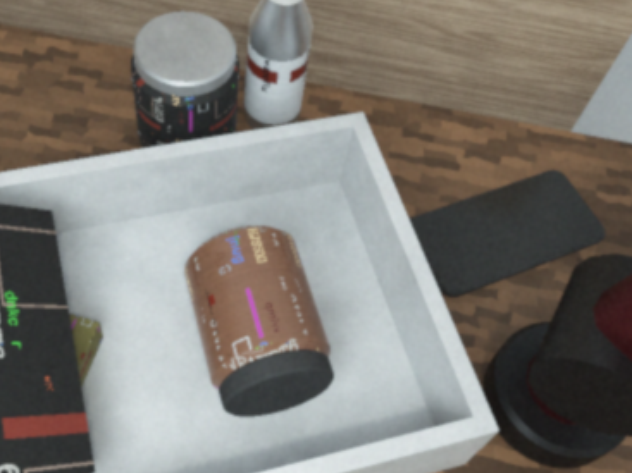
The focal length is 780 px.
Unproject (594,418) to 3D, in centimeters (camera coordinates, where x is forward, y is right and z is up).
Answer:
(48.9, 17.0, -11.2)

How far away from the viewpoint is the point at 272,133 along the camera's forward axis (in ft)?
1.93

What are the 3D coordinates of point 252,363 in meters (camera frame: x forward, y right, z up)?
(0.486, -0.040, -0.079)

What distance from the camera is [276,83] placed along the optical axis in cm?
62.7

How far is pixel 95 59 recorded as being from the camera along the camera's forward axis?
70.5 centimetres

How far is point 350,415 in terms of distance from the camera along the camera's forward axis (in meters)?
0.56

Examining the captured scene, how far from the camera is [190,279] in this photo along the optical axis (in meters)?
0.54

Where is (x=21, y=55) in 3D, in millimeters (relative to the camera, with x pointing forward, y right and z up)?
(696, -267, 163)

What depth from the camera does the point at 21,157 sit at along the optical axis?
0.64 m

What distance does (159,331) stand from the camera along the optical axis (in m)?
0.57

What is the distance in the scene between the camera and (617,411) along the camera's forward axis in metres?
0.47

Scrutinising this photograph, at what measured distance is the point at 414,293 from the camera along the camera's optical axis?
546 millimetres
